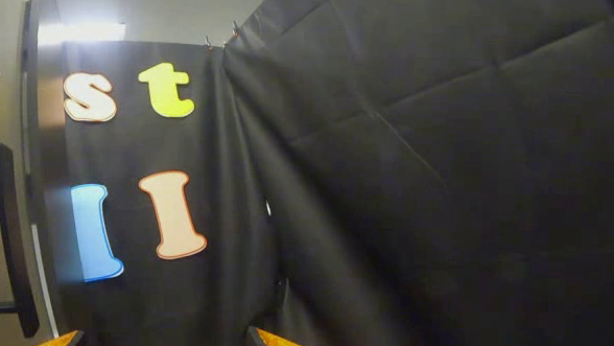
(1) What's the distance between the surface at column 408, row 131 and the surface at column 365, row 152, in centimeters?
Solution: Approx. 13.5 centimeters
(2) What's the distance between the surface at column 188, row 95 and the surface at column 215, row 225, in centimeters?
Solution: Approx. 52.6 centimeters
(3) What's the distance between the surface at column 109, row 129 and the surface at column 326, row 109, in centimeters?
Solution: Approx. 64.9 centimeters
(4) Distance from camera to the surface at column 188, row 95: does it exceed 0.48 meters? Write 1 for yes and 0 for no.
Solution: 1
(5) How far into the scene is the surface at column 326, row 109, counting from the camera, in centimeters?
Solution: Approx. 88.9 centimeters
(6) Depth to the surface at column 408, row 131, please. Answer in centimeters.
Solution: Approx. 71.6 centimeters
